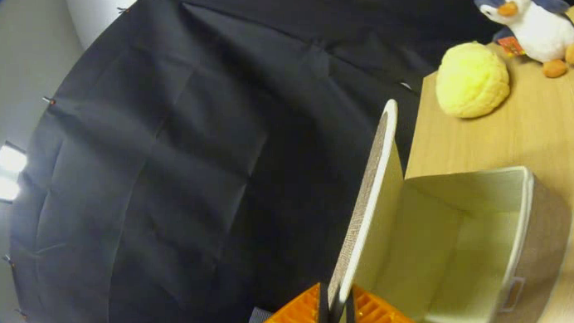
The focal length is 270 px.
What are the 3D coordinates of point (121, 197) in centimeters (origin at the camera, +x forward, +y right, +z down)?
(78.0, -55.6, 12.3)

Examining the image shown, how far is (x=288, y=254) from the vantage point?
896mm

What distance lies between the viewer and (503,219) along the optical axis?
29.3 centimetres

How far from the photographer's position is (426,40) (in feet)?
2.370

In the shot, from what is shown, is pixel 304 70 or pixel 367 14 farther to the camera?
pixel 304 70

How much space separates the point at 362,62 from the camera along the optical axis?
91.0 centimetres

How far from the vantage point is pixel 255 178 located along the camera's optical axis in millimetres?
894

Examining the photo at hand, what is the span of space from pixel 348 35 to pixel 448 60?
0.524 m

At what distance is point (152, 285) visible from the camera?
76.6cm

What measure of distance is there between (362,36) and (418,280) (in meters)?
0.877

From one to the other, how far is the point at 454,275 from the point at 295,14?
3.210 ft

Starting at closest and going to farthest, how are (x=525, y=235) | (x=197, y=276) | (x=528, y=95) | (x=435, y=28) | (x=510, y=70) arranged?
(x=525, y=235), (x=528, y=95), (x=510, y=70), (x=435, y=28), (x=197, y=276)

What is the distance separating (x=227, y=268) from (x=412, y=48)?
3.521ft

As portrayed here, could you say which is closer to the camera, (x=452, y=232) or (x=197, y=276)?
(x=452, y=232)

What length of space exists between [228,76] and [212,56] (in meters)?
0.121

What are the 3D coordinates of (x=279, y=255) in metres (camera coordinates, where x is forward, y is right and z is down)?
(0.889, -0.036, 0.368)

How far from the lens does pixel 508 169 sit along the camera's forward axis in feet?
0.633

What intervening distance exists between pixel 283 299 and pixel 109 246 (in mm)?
660

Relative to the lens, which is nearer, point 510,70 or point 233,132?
point 510,70

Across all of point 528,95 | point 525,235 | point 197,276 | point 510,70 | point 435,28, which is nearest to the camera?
point 525,235

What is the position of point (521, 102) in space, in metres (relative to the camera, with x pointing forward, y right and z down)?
(0.341, 0.406, -0.131)

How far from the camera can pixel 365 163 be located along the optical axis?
3.204ft

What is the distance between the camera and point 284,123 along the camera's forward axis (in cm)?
93.5
